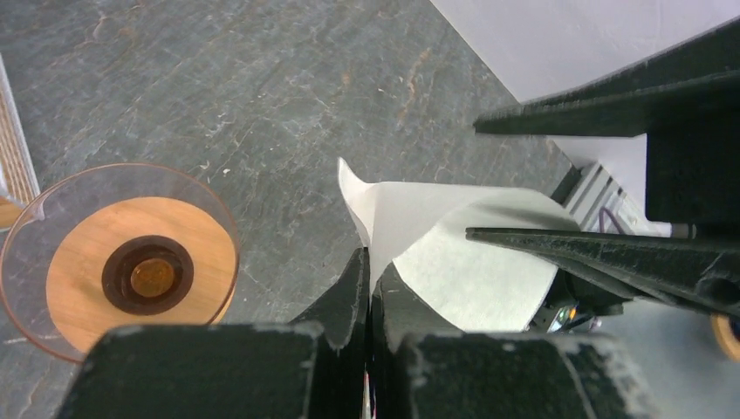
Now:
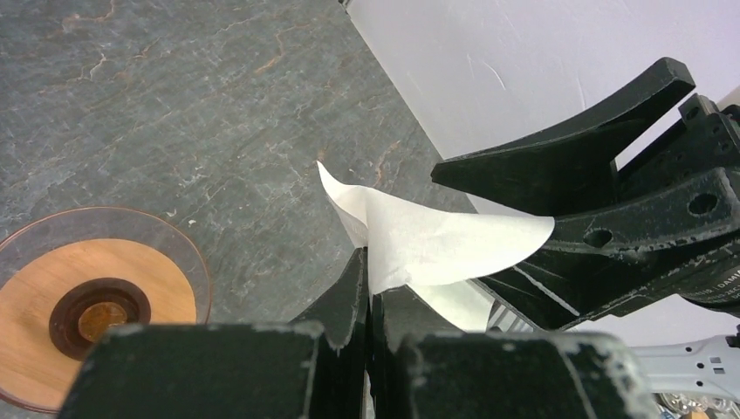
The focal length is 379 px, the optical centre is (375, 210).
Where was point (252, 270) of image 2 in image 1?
[294, 209]
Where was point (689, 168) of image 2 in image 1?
moved
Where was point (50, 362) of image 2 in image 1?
[112, 319]
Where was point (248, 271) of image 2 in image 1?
[290, 212]
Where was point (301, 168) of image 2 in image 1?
[327, 97]
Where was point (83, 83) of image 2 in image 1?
[90, 47]
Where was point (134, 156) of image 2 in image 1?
[157, 114]
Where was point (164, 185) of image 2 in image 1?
[192, 138]
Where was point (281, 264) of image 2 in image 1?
[322, 199]
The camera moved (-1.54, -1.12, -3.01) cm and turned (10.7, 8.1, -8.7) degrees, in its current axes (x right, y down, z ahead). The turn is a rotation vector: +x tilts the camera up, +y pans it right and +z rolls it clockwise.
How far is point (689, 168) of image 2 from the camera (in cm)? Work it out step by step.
Same point in image 1: it moved, so can't triangulate
Depth by eye ≈ 14.6 cm
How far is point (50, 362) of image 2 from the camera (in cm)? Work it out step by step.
Same point in image 1: (112, 319)
Lens distortion: small
Corrected for the turn = (112, 319) rotated by (-10.7, -8.1, 8.7) degrees = (-23, 365)
Parallax in x = -23 − 50 = -73 px
Pixels from centre = -23 − 375 = -398 px
Depth = (focal length × move right − pixels from centre × move ahead) ÷ parallax = (379 × (-1.54) − (-398) × (-3.01)) ÷ (-73) = (-583.66 − 1197.98) ÷ (-73) = -1781.64 ÷ (-73) = 24.4 cm
